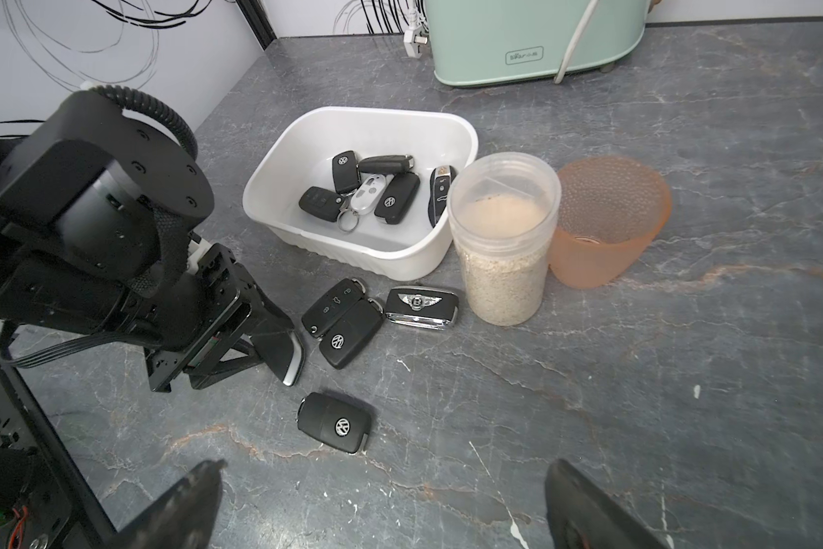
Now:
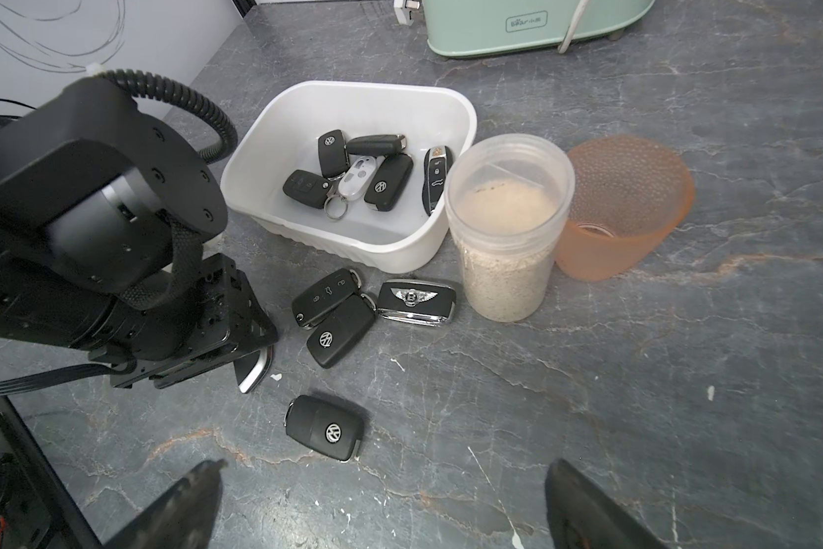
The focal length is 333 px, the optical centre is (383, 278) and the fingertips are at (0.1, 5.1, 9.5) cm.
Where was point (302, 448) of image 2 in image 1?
[312, 442]
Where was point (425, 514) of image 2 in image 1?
[428, 504]
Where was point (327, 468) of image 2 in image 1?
[336, 461]
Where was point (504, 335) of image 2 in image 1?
[503, 338]
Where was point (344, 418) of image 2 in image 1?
[353, 413]
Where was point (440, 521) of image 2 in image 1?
[442, 511]
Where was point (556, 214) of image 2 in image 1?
[546, 220]
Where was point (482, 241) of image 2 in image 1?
[480, 244]
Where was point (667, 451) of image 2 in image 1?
[656, 445]
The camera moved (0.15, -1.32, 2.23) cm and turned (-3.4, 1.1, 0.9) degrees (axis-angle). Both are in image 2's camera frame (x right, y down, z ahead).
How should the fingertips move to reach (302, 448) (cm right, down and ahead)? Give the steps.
In image 1: (312, 442)
Lens distortion: small
With the camera's turn undone = (312, 442) rotated by (3.4, -1.1, -0.9) degrees = (310, 420)
Parallax in y = 420 - 448 = -28 px
Pixels from centre = 420 - 278 = 142 px
Depth = (focal length × move down - pixels from centre × move ahead) / parallax = (333 × (-1.32) - 142 × 2.23) / (-28) = (-439.56 - 316.66) / (-28) = -756.22 / (-28) = 27.0 cm
Right of the camera ≈ -6.6 cm
Down from the camera ≈ 12.9 cm
From the fingertips = (right, down, depth) - fingertips = (-6.6, 12.9, 27.0) - (0.1, 5.1, 9.5) = (-6.7, 7.8, 17.5) cm
Between the fingers? no
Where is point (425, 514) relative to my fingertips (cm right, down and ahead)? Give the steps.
In image 1: (428, 504)
Lens distortion: small
With the camera's turn undone = (428, 504) rotated by (3.4, -1.1, -0.9) degrees = (423, 475)
Parallax in y = 475 - 514 = -39 px
Pixels from centre = 475 - 278 = 197 px
Depth = (focal length × move down - pixels from centre × move ahead) / parallax = (333 × (-1.32) - 197 × 2.23) / (-39) = (-439.56 - 439.31) / (-39) = -878.87 / (-39) = 22.5 cm
Right of the camera ≈ 2.9 cm
Down from the camera ≈ 14.9 cm
From the fingertips = (right, down, depth) - fingertips = (2.9, 14.9, 22.5) - (0.1, 5.1, 9.5) = (2.8, 9.8, 13.0) cm
Between the fingers? no
